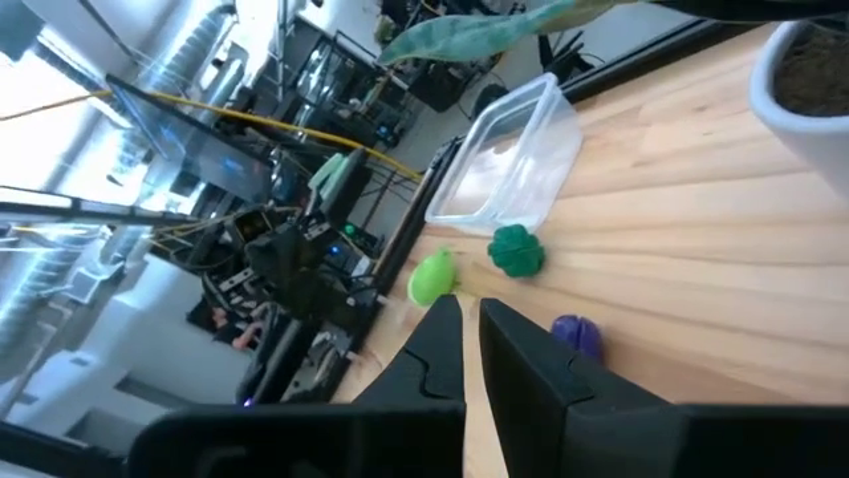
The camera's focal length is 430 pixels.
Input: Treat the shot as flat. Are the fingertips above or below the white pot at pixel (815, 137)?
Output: below
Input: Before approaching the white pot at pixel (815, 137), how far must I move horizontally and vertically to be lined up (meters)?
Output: right: 0.139; up: 0.036
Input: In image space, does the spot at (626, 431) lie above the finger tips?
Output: no
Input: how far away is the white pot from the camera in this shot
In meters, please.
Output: 0.162
